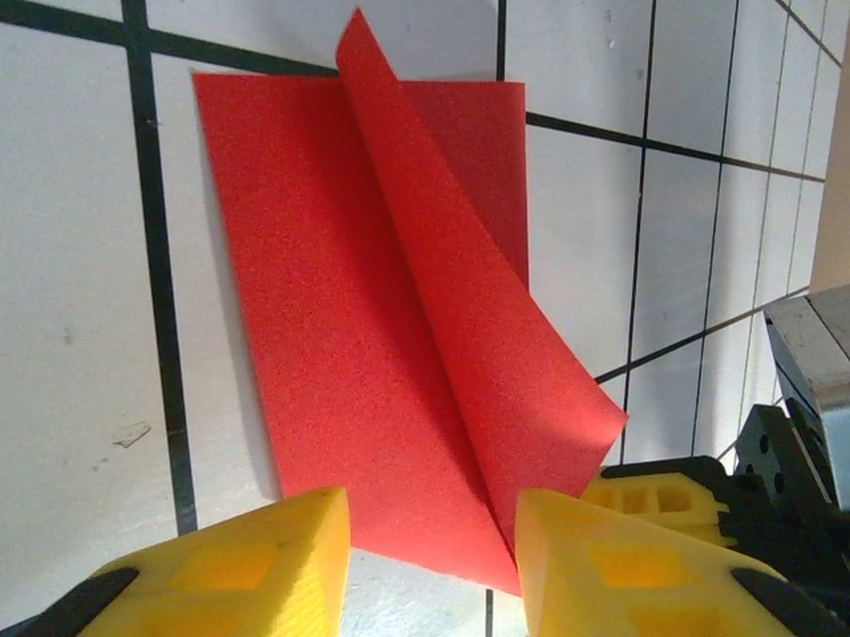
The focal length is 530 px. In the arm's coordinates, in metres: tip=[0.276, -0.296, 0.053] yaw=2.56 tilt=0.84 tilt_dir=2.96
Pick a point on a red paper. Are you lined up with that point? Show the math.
Red paper: pixel (420, 385)
Going straight down, the gripper lands at: (298, 445)
Gap right in the image ≈ 0.039 m
Gap up in the image ≈ 0.006 m
Image right, in the arm's axes = (cos(yaw), sin(yaw)) = (cos(2.56), sin(2.56)) = (-0.836, 0.549)
Image up, in the arm's axes = (-sin(yaw), cos(yaw)) = (-0.549, -0.836)
Move = gap right × image right + gap up × image up = 0.039 × (-0.836, 0.549) + 0.006 × (-0.549, -0.836) = (-0.036, 0.016) m
Target = tip + move = (0.276, -0.296) + (-0.036, 0.016) = (0.240, -0.280) m
Length of the move = √((-0.036)² + 0.016²) = 0.039 m
Lined up (within 0.02 m)? 0.039 ≥ 0.02, so no
